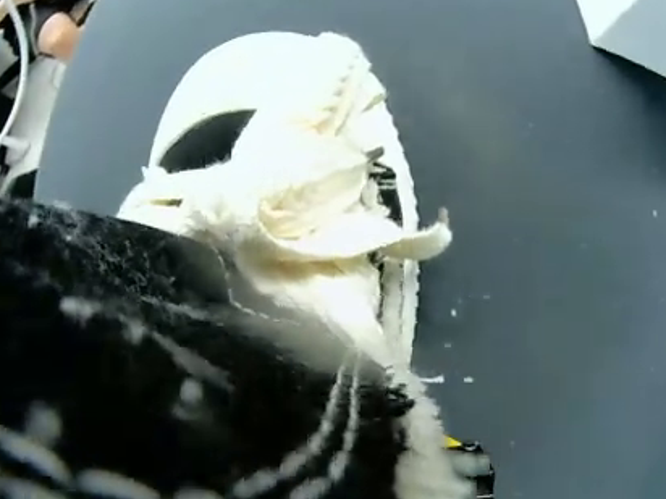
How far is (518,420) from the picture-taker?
13.1cm

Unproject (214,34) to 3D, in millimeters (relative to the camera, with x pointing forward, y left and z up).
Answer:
(164, 74, 127)

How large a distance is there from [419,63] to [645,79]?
15.4 centimetres

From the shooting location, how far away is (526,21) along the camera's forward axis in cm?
14.1

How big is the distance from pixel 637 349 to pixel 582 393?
4.3 cm

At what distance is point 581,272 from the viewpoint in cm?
13.1

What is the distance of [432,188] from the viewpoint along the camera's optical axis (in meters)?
0.142

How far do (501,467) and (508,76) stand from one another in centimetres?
19.9

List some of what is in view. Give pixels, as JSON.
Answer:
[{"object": "tongue", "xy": [295, 191]}]

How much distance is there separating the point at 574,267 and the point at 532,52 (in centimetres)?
11.8

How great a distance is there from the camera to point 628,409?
12.1cm

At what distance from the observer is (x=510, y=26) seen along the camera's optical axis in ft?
0.467

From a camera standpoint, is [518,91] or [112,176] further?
[112,176]

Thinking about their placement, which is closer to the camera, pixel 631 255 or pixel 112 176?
pixel 631 255

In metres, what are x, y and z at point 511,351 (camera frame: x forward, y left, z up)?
(0.134, -0.079, -0.045)

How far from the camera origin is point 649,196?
12.7cm

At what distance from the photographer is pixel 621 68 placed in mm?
132

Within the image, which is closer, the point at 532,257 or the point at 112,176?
the point at 532,257
